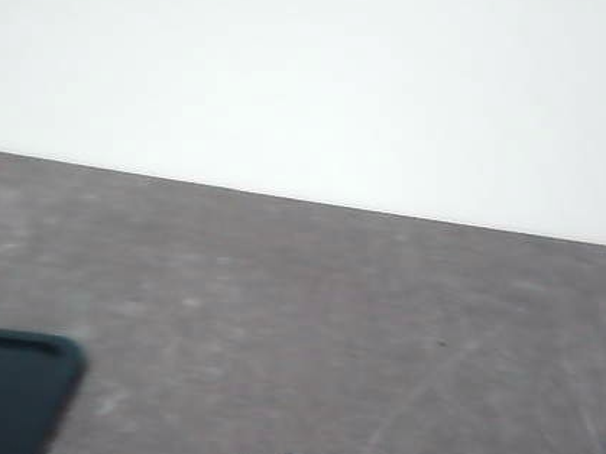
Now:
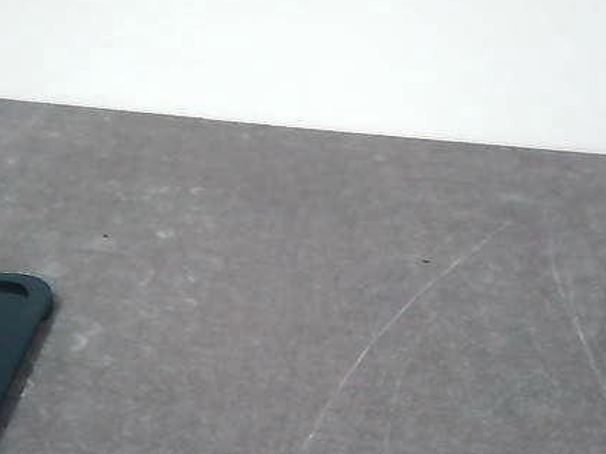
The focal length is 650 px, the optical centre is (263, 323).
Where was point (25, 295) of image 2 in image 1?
[56, 356]
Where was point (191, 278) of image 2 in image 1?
[214, 347]
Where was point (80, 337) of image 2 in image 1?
[106, 401]
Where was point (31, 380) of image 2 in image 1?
[56, 443]
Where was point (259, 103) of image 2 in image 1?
[286, 178]
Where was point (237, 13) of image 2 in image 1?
[271, 96]
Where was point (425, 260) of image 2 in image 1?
[441, 343]
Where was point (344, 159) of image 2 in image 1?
[365, 237]
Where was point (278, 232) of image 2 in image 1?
[299, 306]
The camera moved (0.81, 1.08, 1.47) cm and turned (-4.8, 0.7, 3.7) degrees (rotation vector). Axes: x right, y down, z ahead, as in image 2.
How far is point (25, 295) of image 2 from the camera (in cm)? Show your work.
Match in image 1: (56, 356)
Lens distortion: small
Without the rotation = (56, 356) rotated by (4.8, -0.7, -3.7) degrees = (48, 315)
Shift in x = 48 − 25 = 23 px
Pixels from centre = 48 − 263 = -215 px
Depth = (focal length × move right − pixels from centre × move ahead) / shift = (650 × 0.81 − (-215) × 1.47) / 23 = (526.5 − (-316.05)) / 23 = 842.55 / 23 = 36.6 cm
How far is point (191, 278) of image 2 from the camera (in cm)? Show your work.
Match in image 1: (214, 347)
Lens distortion: small
Without the rotation = (214, 347) rotated by (4.8, -0.7, -3.7) degrees = (206, 296)
Shift in y = 296 − 278 = 18 px
Pixels from centre = 296 − 323 = -27 px
Depth = (focal length × move down − pixels from centre × move ahead) / shift = (650 × 1.08 − (-27) × 1.47) / 18 = (702 − (-39.69)) / 18 = 741.69 / 18 = 41.2 cm
